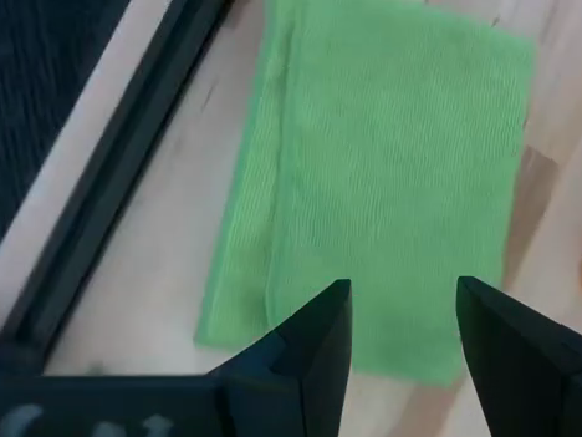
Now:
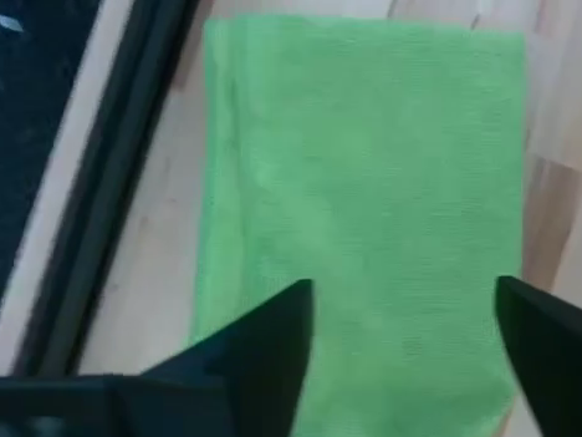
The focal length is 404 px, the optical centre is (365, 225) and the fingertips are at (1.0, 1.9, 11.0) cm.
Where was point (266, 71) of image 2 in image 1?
[321, 27]
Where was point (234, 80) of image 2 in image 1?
[292, 28]
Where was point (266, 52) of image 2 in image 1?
[325, 11]
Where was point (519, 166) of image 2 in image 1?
[513, 155]
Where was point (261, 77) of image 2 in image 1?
[316, 32]
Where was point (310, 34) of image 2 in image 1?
[364, 5]
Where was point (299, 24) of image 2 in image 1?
out of view
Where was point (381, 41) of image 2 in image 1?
[420, 22]
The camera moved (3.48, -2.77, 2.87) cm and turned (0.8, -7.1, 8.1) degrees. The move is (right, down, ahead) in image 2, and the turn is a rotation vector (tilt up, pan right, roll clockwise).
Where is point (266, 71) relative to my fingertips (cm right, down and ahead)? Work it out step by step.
Same point in image 1: (321, 27)
Lens distortion: small
Corrected for the turn = (321, 27) rotated by (-0.8, 7.1, -8.1) degrees = (345, 40)
Parallax in x = 345 - 266 = 79 px
Pixels from centre = 345 - 365 = -20 px
Depth = (focal length · move right - pixels from centre · move ahead) / parallax = (404 · 3.48 - (-20) · 2.87) / 79 = (1405.92 - (-57.4)) / 79 = 1463.32 / 79 = 18.5 cm
Right of the camera = (x - centre x) · depth / focal length = (266 - 365) · 18.5 / 404 = -4.5 cm
Down from the camera = (y - centre y) · depth / focal length = (71 - 225) · 18.5 / 404 = -7.1 cm
From the fingertips = (right, down, depth) - fingertips = (-4.5, -7.1, 18.5) - (1.0, 1.9, 11.0) = (-5.5, -9.0, 7.5) cm
Between the fingers? no
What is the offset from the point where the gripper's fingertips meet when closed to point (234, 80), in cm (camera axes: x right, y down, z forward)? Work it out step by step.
Same point in image 1: (292, 28)
Lens distortion: small
Corrected for the turn = (292, 28) rotated by (-0.8, 7.1, -8.1) degrees = (317, 47)
Parallax in x = 317 - 234 = 83 px
Pixels from centre = 317 - 365 = -48 px
Depth = (focal length · move right - pixels from centre · move ahead) / parallax = (404 · 3.48 - (-48) · 2.87) / 83 = (1405.92 - (-137.76)) / 83 = 1543.68 / 83 = 18.6 cm
Right of the camera = (x - centre x) · depth / focal length = (234 - 365) · 18.6 / 404 = -6.0 cm
Down from the camera = (y - centre y) · depth / focal length = (80 - 225) · 18.6 / 404 = -6.7 cm
From the fingertips = (right, down, depth) - fingertips = (-6.0, -6.7, 18.6) - (1.0, 1.9, 11.0) = (-7.0, -8.6, 7.6) cm
Between the fingers? no
